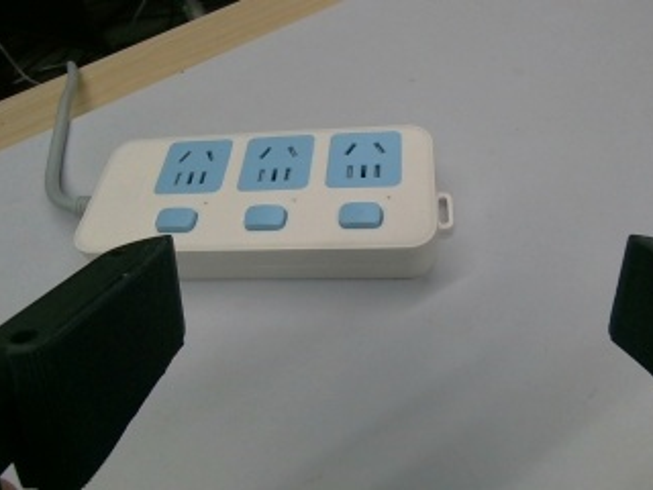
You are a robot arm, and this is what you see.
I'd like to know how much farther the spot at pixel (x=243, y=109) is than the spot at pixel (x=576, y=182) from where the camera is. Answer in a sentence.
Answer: My estimate is 0.076 metres.
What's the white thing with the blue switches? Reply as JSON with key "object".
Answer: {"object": "power strip"}
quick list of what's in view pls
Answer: power strip with cord, table, gripper fingers
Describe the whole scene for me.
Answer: A white power strip with three blue socket panels and three blue switches sits on a pale surface, its grey cord running off to the left. Two dark gripper fingers show at the left and right edges. There's a light wood strip and a dark area in the top left.
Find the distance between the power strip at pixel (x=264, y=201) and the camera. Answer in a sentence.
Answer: The power strip at pixel (x=264, y=201) sits about 0.203 metres away.
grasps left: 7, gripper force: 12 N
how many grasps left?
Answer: 7 grasps
